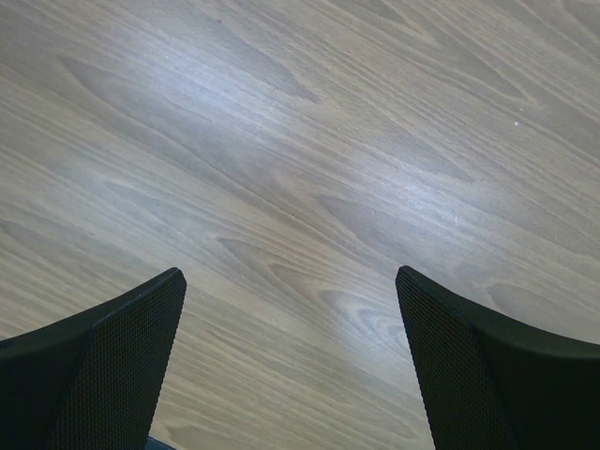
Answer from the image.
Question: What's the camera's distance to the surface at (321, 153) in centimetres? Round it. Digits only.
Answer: 28

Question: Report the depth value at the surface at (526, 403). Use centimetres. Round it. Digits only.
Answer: 6

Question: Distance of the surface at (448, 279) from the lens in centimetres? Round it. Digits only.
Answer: 30

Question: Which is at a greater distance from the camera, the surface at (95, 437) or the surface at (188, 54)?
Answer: surface at (188, 54)

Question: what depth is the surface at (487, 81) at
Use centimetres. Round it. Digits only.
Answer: 28

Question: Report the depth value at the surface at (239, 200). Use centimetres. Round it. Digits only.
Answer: 29

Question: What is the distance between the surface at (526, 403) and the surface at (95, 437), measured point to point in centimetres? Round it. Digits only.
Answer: 9

